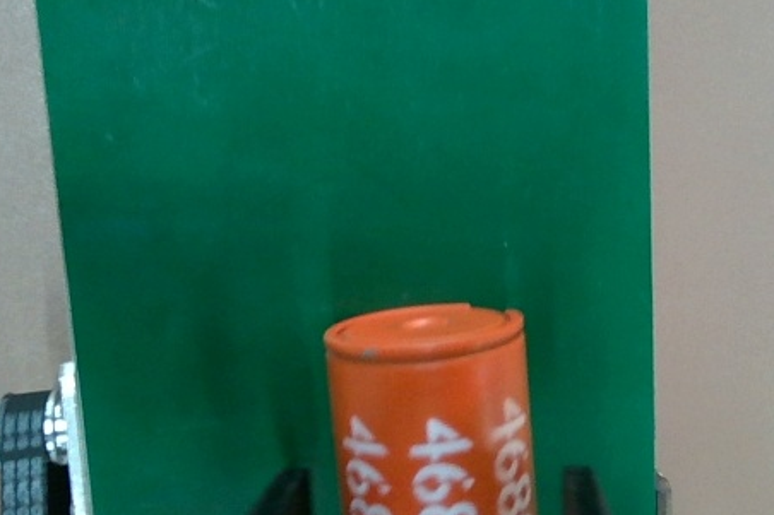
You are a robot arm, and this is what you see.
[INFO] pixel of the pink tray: not in the image
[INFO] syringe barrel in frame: NO
